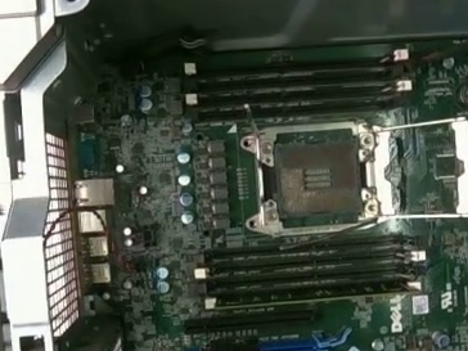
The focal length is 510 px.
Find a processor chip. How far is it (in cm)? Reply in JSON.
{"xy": [316, 175], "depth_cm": 35.1}
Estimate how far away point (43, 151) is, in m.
0.215
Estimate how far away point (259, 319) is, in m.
0.350
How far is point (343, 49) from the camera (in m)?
0.349
